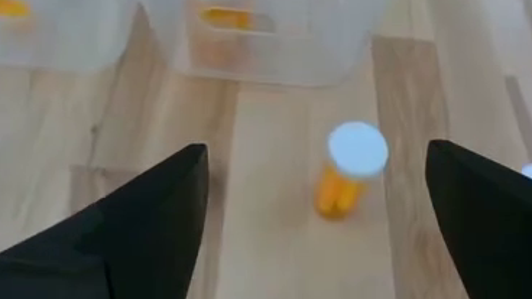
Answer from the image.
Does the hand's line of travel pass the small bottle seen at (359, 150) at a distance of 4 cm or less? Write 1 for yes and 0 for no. 0
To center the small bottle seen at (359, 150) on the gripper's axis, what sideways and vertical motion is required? right 2.8 cm, down 4.3 cm
